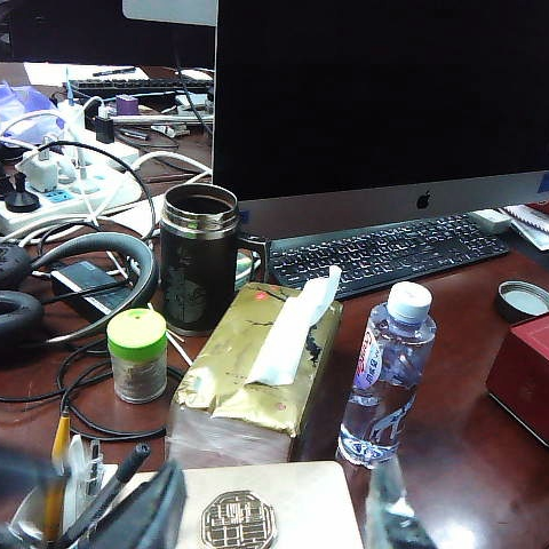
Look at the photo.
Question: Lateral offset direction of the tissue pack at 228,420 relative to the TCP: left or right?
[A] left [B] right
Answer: A

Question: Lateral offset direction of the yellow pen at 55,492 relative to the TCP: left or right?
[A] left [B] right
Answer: A

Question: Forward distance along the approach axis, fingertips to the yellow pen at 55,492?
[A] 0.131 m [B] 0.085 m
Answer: A

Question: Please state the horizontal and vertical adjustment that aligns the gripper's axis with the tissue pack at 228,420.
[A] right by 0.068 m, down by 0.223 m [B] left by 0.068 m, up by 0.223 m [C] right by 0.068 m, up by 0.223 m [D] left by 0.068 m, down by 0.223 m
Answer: D

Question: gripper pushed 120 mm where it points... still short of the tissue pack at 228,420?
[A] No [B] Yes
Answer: B

